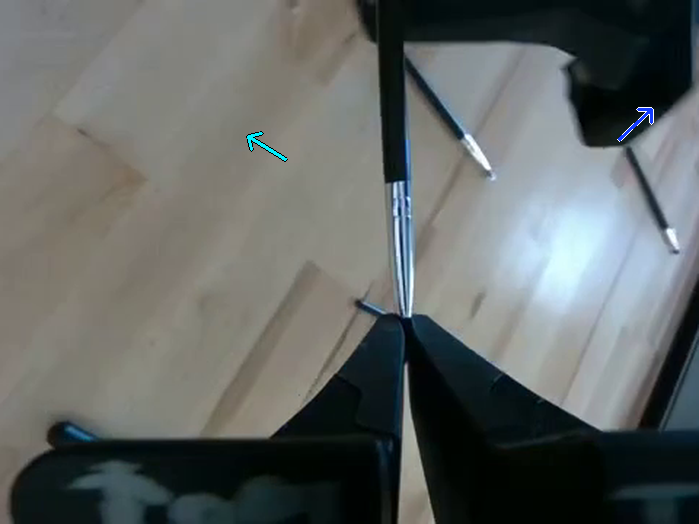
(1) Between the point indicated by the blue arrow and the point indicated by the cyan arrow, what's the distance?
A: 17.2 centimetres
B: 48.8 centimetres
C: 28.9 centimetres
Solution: A
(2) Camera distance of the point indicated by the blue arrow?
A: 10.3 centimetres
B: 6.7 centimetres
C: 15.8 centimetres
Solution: C
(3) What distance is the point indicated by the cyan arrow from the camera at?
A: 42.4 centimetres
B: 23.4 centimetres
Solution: B
